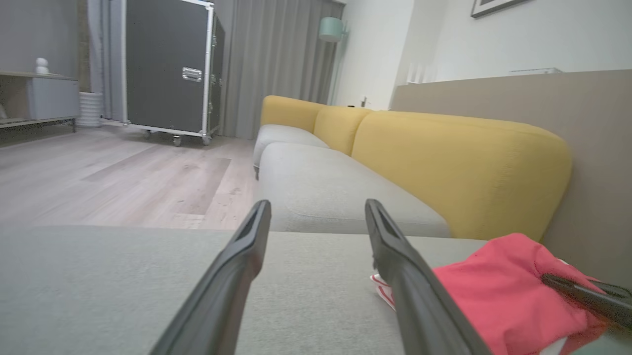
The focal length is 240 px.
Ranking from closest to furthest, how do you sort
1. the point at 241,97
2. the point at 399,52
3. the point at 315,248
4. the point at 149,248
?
the point at 149,248
the point at 315,248
the point at 399,52
the point at 241,97

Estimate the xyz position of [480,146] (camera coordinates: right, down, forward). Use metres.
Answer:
(0.522, -0.131, 0.754)

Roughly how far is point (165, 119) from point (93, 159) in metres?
0.81

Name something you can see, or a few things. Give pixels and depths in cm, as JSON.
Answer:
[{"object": "black wheeled case", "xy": [168, 69], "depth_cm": 213.3}]

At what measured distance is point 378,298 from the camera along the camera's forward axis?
29.5 centimetres

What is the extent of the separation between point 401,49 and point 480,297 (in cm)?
200.6

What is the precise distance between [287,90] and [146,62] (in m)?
1.81

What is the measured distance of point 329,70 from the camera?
3.56 meters

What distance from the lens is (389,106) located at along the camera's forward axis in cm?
191.4

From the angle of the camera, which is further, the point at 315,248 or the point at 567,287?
the point at 315,248

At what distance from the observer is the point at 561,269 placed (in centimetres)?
25.1

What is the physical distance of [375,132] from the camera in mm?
1448

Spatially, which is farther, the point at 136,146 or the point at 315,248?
the point at 136,146

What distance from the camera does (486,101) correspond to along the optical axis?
1081 mm

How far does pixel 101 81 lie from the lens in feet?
9.41

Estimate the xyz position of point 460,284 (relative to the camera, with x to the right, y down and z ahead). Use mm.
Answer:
(163, 110, 267)

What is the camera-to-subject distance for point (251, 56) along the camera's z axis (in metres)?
3.25

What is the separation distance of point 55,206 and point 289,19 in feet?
10.91
